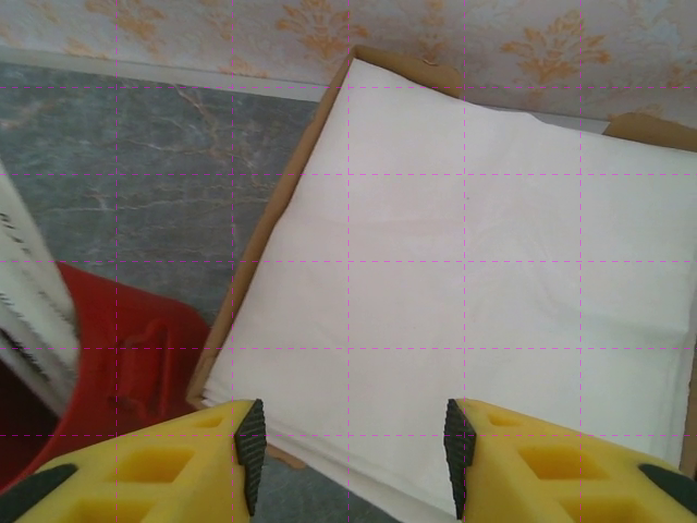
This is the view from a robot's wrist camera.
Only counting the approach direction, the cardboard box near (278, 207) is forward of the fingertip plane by 5.8 inches.
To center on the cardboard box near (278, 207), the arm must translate left.
